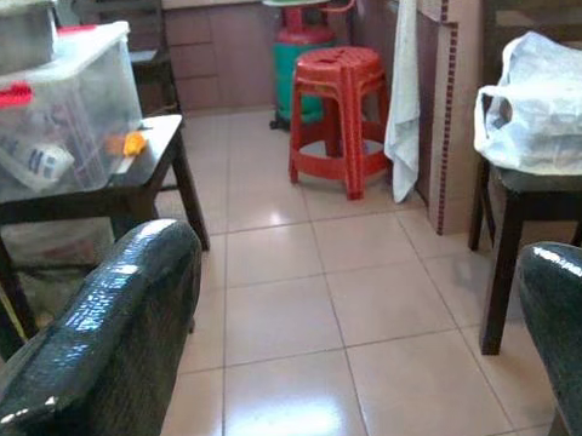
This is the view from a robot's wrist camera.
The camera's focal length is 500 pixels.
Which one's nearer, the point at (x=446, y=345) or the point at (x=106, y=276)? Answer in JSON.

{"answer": "point at (x=106, y=276)"}

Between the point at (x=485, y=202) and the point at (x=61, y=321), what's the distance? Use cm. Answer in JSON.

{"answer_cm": 133.5}

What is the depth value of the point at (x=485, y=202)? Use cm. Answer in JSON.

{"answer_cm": 128.4}

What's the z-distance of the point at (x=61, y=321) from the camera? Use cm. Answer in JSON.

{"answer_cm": 6.7}

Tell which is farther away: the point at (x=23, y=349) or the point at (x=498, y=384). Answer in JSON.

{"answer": "point at (x=498, y=384)"}

